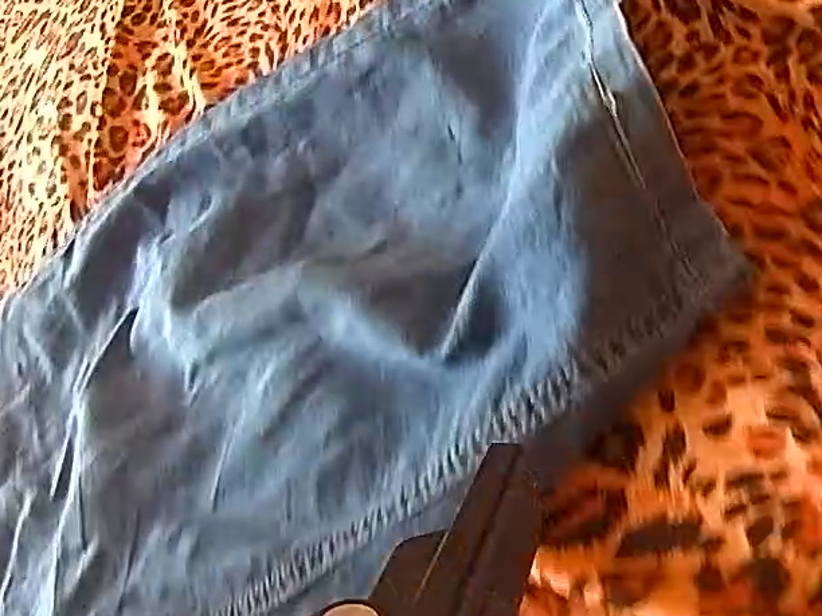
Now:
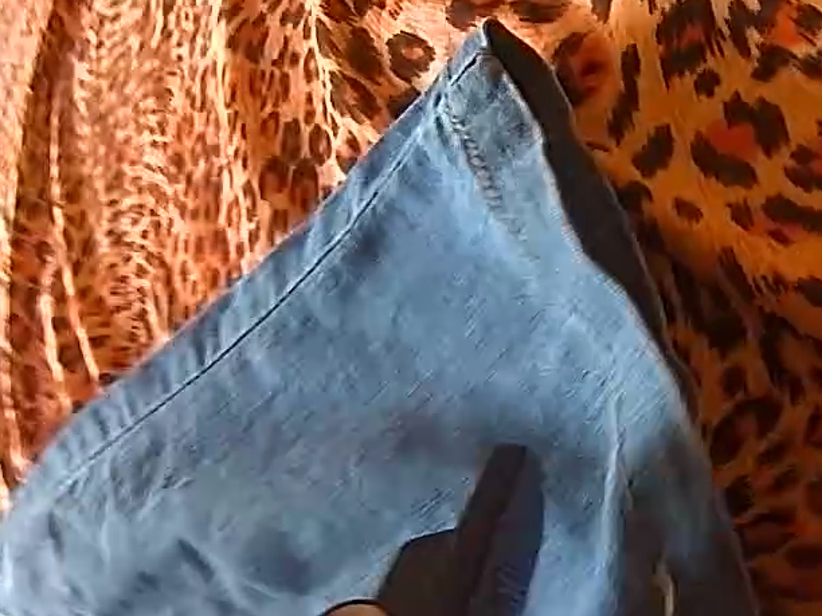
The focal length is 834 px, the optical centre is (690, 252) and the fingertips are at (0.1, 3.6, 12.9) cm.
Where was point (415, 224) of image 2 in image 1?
out of view
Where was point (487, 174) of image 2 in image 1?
out of view
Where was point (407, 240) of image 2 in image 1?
out of view
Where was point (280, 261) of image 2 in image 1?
[391, 6]
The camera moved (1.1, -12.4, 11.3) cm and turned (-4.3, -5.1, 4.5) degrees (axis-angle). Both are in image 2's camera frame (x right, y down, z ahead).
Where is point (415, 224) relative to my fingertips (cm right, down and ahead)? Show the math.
Match in image 1: out of view, so can't triangulate
Estimated depth ≈ 18.7 cm
Right of the camera ≈ -6.4 cm
Down from the camera ≈ -0.6 cm
Offset = (right, down, depth) - fingertips = (-6.4, -0.6, 18.7) - (0.1, 3.6, 12.9) = (-6.5, -4.2, 5.8) cm
Between the fingers? no
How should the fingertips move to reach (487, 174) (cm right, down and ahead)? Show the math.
Match in image 1: out of view, so can't triangulate
Estimated depth ≈ 17.9 cm
Right of the camera = (x - centre x) * depth / focal length = (487 - 690) * 17.9 / 834 = -4.4 cm
Down from the camera = (y - centre y) * depth / focal length = (174 - 252) * 17.9 / 834 = -1.7 cm
Offset = (right, down, depth) - fingertips = (-4.4, -1.7, 17.9) - (0.1, 3.6, 12.9) = (-4.5, -5.3, 5.0) cm
Between the fingers? no
